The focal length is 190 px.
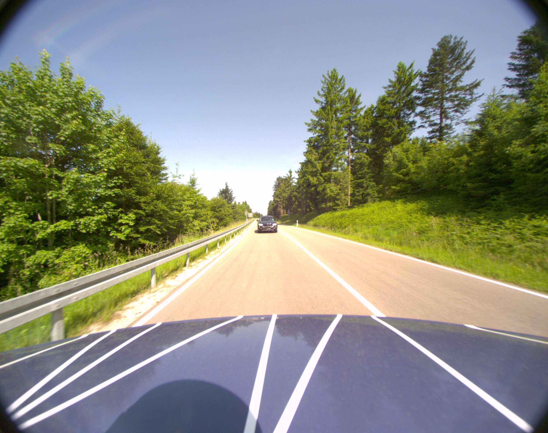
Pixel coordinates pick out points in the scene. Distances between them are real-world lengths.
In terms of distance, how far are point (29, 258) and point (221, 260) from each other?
727 cm

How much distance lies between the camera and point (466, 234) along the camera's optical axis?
313 inches

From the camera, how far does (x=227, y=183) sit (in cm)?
6185

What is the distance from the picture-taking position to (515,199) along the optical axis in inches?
384

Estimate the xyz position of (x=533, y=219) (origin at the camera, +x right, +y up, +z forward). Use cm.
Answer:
(1052, -5, 783)

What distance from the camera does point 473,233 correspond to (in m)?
8.12

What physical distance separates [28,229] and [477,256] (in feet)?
53.6

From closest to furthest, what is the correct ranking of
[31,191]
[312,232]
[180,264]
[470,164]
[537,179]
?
[180,264], [31,191], [537,179], [470,164], [312,232]

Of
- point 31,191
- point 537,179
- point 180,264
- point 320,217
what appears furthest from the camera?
point 320,217

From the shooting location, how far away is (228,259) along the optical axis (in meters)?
7.88

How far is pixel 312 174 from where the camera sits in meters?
31.2

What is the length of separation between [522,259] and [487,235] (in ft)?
6.34

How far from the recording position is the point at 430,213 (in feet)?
42.2

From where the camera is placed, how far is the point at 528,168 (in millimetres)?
8853

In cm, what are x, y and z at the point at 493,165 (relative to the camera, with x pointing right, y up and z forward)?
(1209, 294, 1066)

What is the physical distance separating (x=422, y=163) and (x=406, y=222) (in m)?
10.8

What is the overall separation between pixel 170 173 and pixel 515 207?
21.5 meters

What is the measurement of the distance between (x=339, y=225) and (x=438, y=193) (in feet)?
34.8

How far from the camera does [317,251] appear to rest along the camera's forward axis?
9162 mm

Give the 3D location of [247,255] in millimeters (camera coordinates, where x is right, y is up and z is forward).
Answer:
(-1223, -1641, 8567)

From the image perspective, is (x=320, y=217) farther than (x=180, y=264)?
Yes

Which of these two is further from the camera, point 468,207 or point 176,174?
point 176,174
